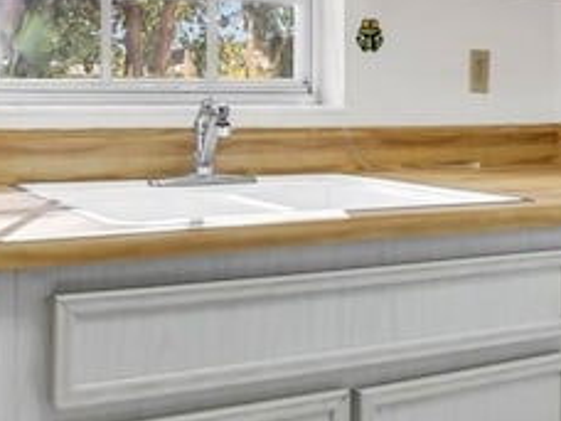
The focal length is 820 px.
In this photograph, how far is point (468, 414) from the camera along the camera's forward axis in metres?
1.62

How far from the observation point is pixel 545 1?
2680 millimetres

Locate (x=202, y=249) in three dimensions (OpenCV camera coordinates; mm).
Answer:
(-118, 57, 1231)

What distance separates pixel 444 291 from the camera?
60.7 inches

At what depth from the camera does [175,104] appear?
2066 mm

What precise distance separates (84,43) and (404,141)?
3.03 ft

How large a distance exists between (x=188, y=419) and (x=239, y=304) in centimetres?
19

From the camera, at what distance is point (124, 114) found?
75.1 inches

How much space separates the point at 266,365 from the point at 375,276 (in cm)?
24

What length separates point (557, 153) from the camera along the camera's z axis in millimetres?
2724

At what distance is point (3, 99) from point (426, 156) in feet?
3.91

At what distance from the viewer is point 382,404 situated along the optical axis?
1493 millimetres

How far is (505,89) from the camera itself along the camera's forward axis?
262 centimetres

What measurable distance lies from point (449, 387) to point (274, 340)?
0.38 metres

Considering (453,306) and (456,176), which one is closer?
(453,306)

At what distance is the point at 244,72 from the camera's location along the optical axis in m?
2.23

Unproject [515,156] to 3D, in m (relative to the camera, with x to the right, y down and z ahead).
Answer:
(0.66, -0.17, 2.62)

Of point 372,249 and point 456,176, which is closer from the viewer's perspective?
point 372,249

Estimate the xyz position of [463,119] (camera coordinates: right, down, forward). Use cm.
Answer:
(50, -27, 252)

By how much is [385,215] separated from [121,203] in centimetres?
59
